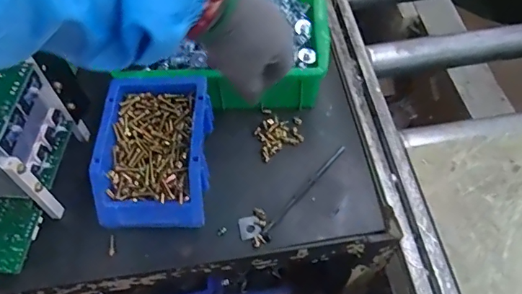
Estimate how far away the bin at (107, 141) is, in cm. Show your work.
Edges: (150, 77), (150, 227)
Actual span ≈ 15.9 cm
Apparent span = 227 - 77 = 150 px
Focal length ≈ 450 px
Depth = focal length * actual span / apparent span = 450 * 15.9 / 150 = 47.7 cm
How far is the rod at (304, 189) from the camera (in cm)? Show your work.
Edges: (344, 146), (264, 233)
Actual span ≈ 12.8 cm
Apparent span = sqrt((344 - 264)^2 + (233 - 146)^2) = 118 px
Depth = focal length * actual span / apparent span = 450 * 12.8 / 118 = 48.8 cm
